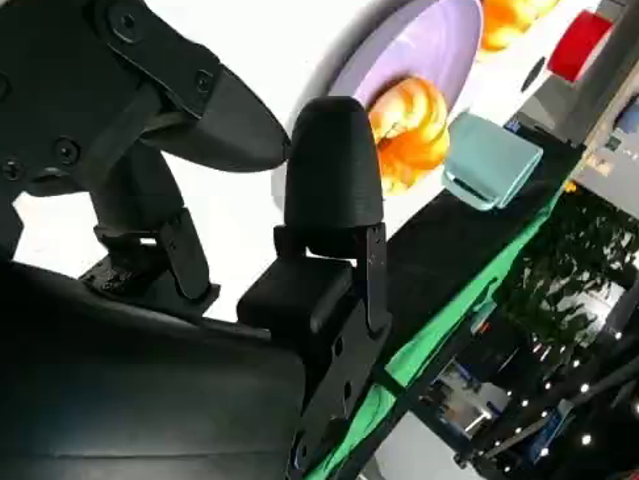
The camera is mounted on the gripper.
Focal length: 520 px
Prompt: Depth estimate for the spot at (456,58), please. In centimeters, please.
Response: About 41.0 cm

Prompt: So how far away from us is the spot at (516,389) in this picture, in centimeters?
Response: About 363.3 cm

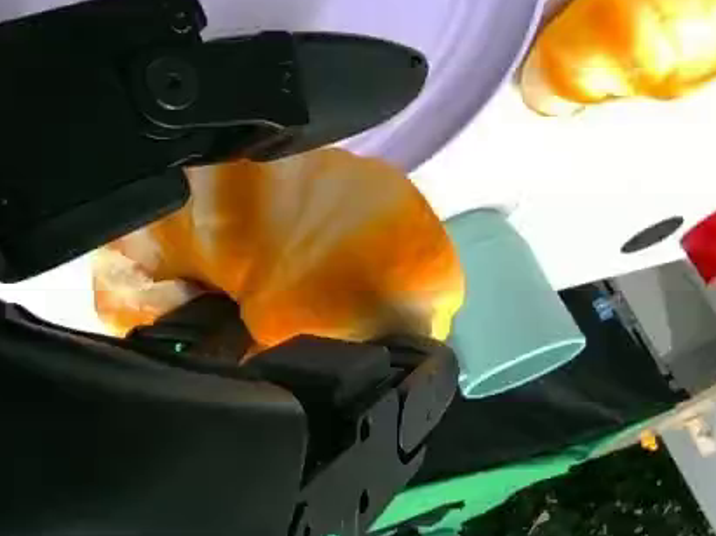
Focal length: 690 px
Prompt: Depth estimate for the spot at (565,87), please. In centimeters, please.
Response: About 28.2 cm

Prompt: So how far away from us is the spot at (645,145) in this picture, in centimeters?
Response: About 43.2 cm

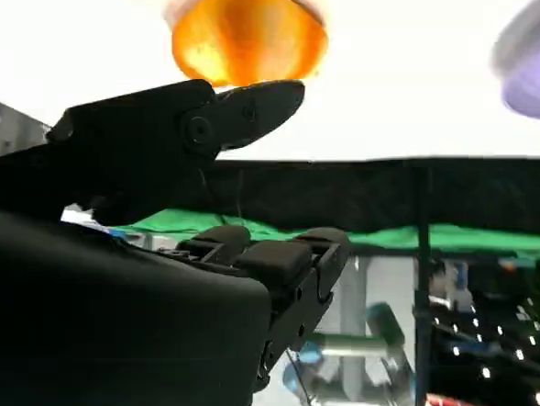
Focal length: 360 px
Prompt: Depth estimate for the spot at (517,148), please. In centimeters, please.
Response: About 47.5 cm

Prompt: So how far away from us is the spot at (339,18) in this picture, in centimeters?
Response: About 23.5 cm

